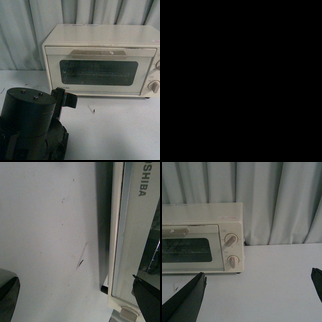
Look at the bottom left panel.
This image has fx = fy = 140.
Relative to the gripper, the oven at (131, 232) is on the right.
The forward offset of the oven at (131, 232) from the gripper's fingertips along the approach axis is 3.0 in.
